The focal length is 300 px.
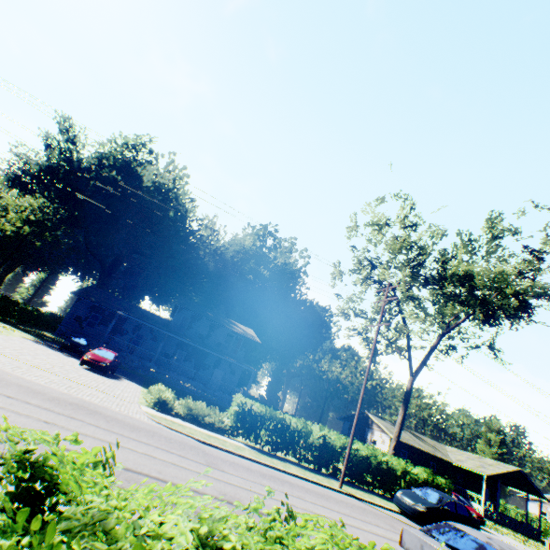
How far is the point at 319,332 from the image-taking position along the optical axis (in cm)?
6361

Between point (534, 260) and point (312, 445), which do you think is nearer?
point (312, 445)

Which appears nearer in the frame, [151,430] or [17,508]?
[17,508]

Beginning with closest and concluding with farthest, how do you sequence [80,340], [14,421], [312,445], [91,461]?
[91,461], [14,421], [312,445], [80,340]

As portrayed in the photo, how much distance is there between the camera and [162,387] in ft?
57.9

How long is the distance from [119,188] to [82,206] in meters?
5.97

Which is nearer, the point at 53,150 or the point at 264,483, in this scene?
the point at 264,483

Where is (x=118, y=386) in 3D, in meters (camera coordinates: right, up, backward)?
(-10.12, -7.18, -18.98)

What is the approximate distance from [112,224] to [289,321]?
125ft

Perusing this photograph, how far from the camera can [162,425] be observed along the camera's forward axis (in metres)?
12.8

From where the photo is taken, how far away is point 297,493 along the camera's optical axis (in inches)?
431

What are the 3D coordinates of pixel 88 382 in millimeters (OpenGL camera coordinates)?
(-10077, -5806, -15845)

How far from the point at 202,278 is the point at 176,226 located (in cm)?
1745

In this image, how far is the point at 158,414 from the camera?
14533mm

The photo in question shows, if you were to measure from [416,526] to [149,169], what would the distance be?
55133mm

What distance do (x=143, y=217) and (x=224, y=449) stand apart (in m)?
43.0

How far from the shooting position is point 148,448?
8872mm

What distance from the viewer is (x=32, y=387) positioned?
10118 millimetres

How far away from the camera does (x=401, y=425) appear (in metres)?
23.0

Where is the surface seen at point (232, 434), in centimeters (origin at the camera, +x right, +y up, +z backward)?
(-236, -892, -1655)

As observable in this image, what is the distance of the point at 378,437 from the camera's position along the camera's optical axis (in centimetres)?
3977

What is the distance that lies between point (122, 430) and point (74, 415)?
1545mm

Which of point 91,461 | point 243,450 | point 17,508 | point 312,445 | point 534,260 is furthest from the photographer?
point 534,260
